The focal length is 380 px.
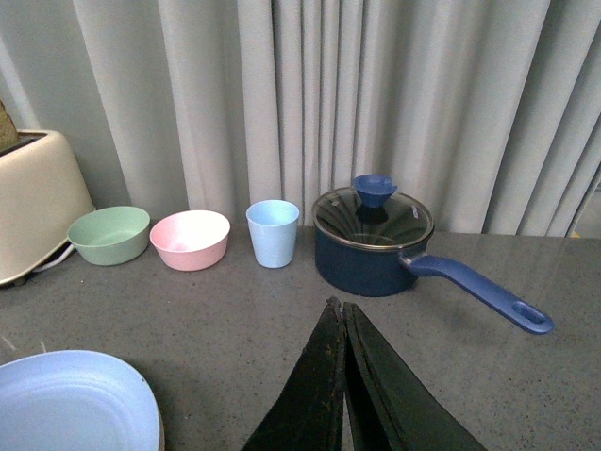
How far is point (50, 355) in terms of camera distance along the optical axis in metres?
0.360

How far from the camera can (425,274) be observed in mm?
432

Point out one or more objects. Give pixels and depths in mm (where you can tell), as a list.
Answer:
- glass lid [374, 217]
- blue knob [375, 190]: 484 mm

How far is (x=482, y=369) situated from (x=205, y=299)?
0.339 meters

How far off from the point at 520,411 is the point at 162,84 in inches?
24.43

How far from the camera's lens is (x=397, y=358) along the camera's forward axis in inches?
2.99

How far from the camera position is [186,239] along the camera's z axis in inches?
23.53

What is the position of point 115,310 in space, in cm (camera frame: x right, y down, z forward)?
(-23.3, 10.8, 47.1)

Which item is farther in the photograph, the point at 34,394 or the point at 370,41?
the point at 370,41

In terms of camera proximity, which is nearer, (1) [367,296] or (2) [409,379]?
(2) [409,379]

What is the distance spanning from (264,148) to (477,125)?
1.051ft

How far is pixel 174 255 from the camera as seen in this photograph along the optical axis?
51.3 centimetres

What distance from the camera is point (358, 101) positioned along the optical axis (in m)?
0.538

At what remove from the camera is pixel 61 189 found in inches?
22.21

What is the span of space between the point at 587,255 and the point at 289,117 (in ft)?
1.674

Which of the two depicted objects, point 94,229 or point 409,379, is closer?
point 409,379

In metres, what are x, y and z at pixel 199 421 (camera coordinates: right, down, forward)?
(-0.094, 0.183, 0.346)

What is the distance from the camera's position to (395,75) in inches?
21.41
